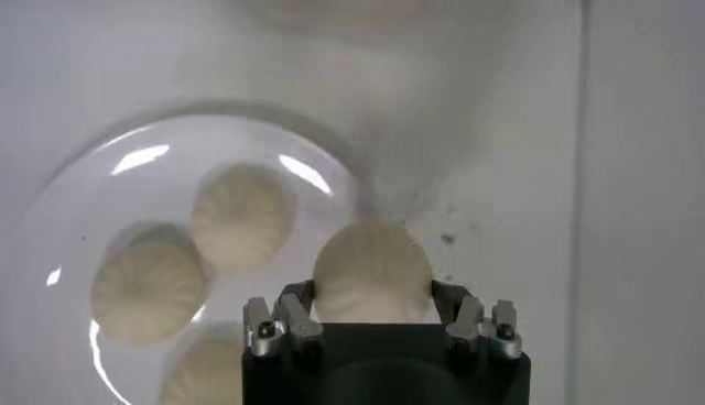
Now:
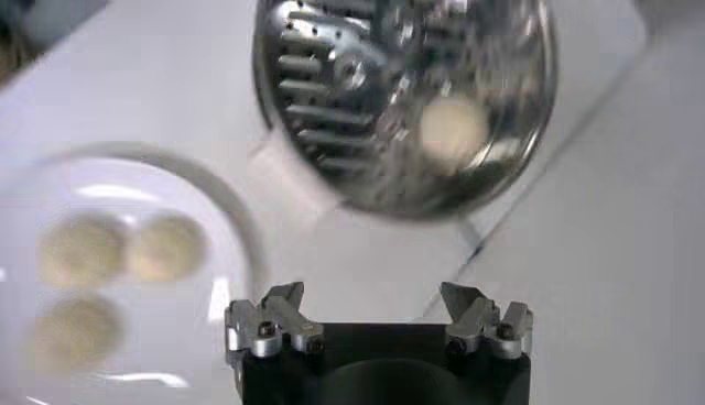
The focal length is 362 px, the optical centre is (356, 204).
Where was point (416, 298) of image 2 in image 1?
[500, 192]
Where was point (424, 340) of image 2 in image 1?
on the gripper
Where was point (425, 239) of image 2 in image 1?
[480, 120]
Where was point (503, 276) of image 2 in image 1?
[593, 116]
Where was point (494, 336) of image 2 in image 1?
on the gripper
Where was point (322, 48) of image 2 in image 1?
out of view
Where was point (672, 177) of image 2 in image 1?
out of view
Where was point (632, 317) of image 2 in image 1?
out of view
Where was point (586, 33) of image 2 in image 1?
out of view
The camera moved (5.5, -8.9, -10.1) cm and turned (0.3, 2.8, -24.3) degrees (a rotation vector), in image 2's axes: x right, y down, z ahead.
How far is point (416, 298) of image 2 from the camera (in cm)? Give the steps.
Same point in image 1: (500, 192)
Lens distortion: small
With the camera's turn undone = (500, 192) rotated by (-0.3, -2.8, 24.3) degrees = (472, 250)
Shift in x = 472 - 416 = 56 px
Pixels from centre = 472 - 356 = 116 px
Depth = (focal length * move right - pixels from centre * move ahead) / shift = (362 * 5.5 - 116 * (-10.1)) / 56 = (1991 - (-1171.6)) / 56 = 3162.6 / 56 = 56.5 cm
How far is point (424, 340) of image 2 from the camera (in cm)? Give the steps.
Same point in image 1: it moves with the camera, so can't triangulate
Depth by eye: about 15.4 cm
